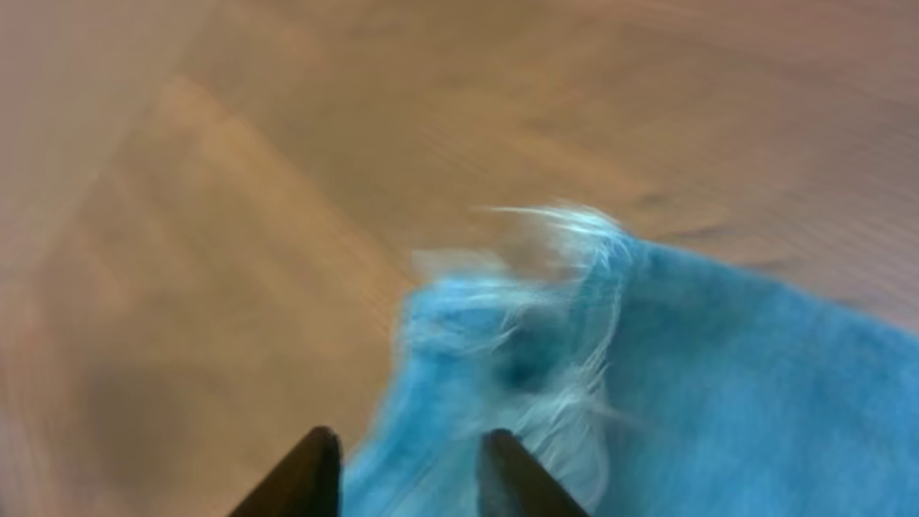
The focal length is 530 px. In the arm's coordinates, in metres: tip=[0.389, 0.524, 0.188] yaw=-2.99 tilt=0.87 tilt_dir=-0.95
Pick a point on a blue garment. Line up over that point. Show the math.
Blue garment: pixel (744, 418)
Spot straight below the gripper: (596, 446)
Offset right in the picture ≈ 0.064 m
Offset up in the picture ≈ 0.013 m
Picture right, in the arm's axes = (cos(yaw), sin(yaw)) = (cos(-2.99), sin(-2.99)) = (-0.989, -0.151)
Picture up, in the arm's axes = (-sin(yaw), cos(yaw)) = (0.151, -0.989)
Move = offset right × picture right + offset up × picture up = 0.064 × (-0.989, -0.151) + 0.013 × (0.151, -0.989) = (-0.061, -0.023) m
Goal = tip + move = (0.389, 0.524) + (-0.061, -0.023) = (0.328, 0.501) m
Distance to move = √((-0.061)² + (-0.023)²) = 0.065 m
Lined up before the move (within 0.02 m)? 0.065 ≥ 0.02, so no
